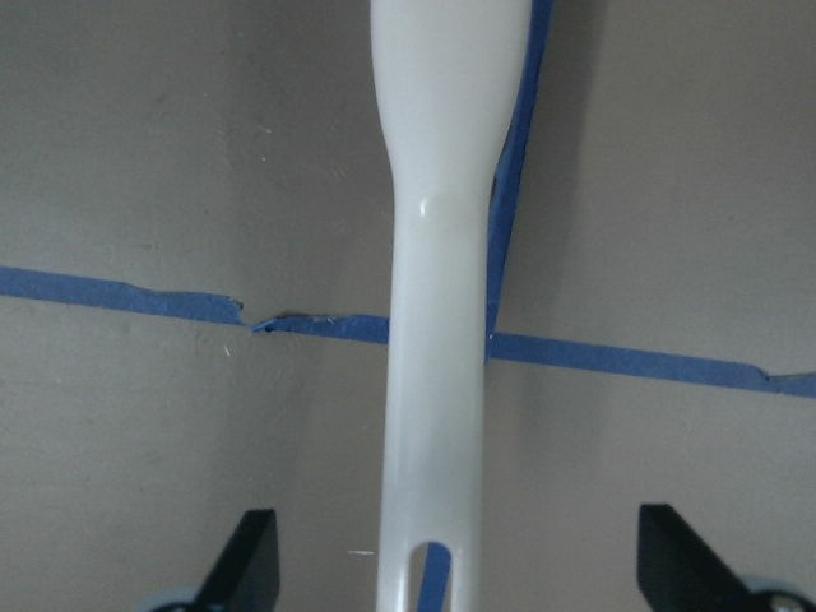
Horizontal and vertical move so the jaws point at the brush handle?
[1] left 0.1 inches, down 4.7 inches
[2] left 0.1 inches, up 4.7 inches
2
